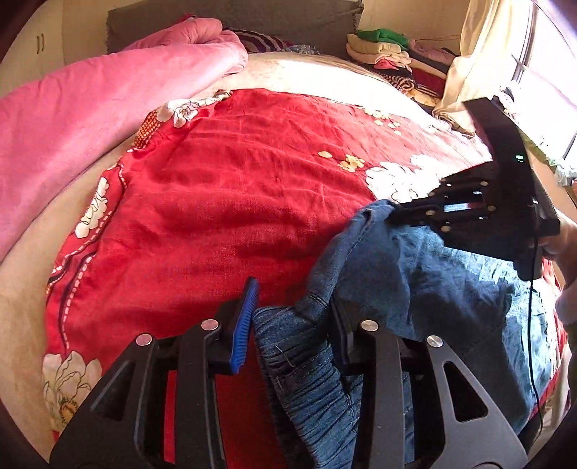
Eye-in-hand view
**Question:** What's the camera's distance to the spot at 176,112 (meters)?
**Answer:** ~0.283 m

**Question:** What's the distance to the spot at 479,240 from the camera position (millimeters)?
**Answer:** ~124 mm

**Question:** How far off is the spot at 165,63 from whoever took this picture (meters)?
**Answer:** ~0.320 m

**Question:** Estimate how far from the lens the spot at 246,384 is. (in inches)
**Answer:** ~4.7 in

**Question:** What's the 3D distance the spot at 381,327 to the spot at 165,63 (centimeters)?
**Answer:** ~55.3 cm

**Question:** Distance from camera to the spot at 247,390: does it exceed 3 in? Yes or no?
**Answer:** yes

